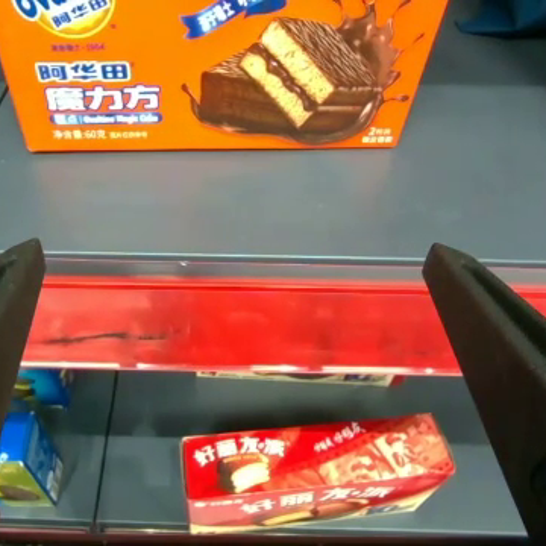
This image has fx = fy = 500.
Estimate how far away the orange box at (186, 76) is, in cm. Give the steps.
True size ≈ 17.4 cm
Edges: (5, 76), (420, 76)
Size in the image = 420 - 5 = 415 px
Depth = focal length × true size / size in the image = 500 × 17.4 / 415 = 21.0 cm
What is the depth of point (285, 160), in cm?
23.0
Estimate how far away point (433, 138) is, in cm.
24.0
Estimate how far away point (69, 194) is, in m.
0.215
